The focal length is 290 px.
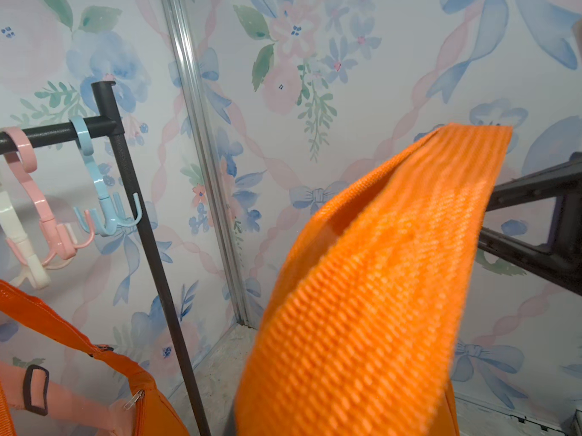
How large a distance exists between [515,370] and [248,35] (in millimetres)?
789

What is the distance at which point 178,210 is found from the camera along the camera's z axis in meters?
0.662

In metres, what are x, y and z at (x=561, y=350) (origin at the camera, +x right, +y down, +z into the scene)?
(0.449, 0.210, 0.539)

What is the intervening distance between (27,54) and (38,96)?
55mm

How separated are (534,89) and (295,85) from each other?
1.155 feet

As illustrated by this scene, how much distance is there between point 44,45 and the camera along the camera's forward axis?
41.2 cm

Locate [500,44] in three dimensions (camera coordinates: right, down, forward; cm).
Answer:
(27.1, -21.4, 41.9)

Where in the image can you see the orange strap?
[376,281]

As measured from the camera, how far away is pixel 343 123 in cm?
55.1

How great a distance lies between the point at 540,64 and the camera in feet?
1.348

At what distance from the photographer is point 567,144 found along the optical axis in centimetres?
43.0

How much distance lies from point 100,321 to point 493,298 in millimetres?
726

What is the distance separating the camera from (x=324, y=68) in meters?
0.529

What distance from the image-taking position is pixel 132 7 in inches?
20.93

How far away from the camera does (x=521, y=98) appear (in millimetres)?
431

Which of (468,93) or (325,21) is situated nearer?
(468,93)

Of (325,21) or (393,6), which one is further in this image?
(325,21)

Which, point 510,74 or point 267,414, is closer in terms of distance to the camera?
point 267,414
